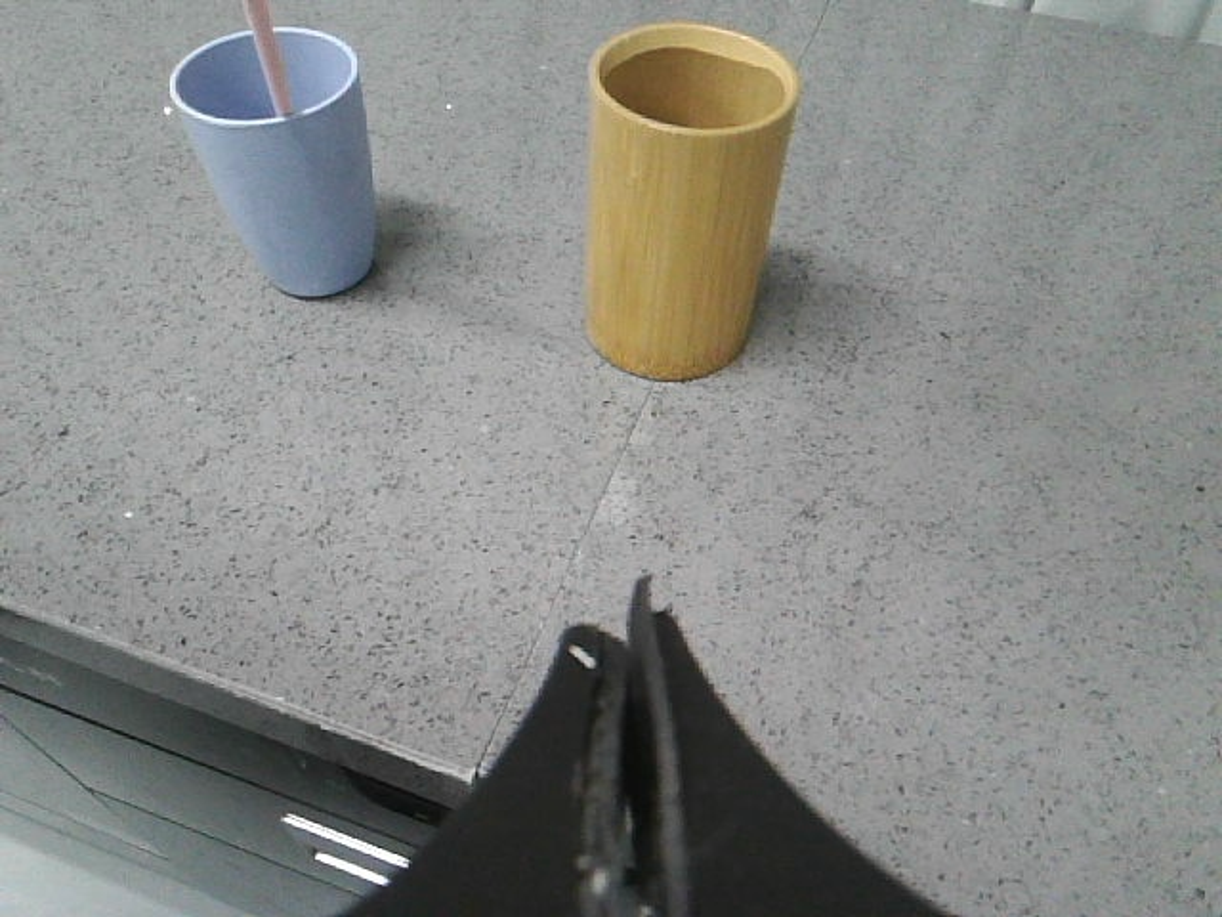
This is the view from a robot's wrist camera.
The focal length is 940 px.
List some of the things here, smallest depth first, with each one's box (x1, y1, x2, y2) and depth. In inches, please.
pink stick: [242, 0, 292, 117]; 14.9 in
blue cup: [170, 27, 376, 296]; 16.1 in
yellow cup: [586, 23, 800, 380]; 16.3 in

